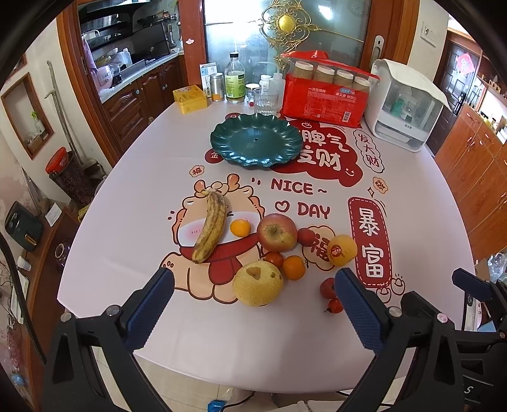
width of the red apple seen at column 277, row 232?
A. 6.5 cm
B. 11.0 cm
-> A.
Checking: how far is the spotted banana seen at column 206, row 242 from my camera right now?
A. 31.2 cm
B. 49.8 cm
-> A.
